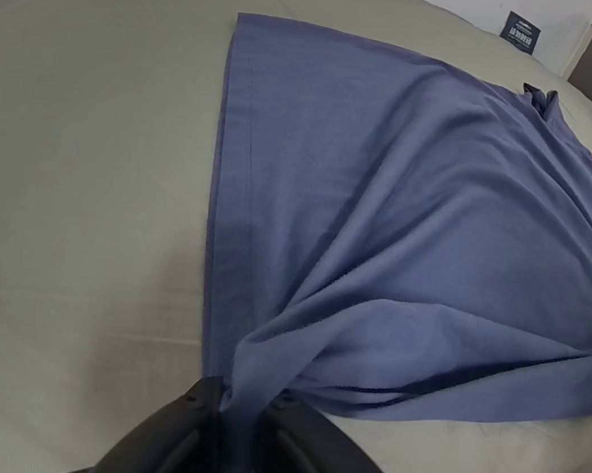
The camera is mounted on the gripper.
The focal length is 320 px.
> Roughly how far is the spot at pixel 146,268 from the spot at pixel 316,450 in the actual scene? Tell me briefly.
approx 12.1 cm
> More than 10 cm between the camera and the spot at pixel 316,450? (Y/N)
N
> Depth of the spot at pixel 280,242 from the viewer? Tell me briefly.
Approximately 17.4 cm.
> Of the two, the spot at pixel 507,127 and the spot at pixel 230,68, which one is farther back? Answer in a sentence.
My answer is the spot at pixel 507,127.
> i need the depth for the spot at pixel 146,268
Tell me briefly.
About 14.8 cm.
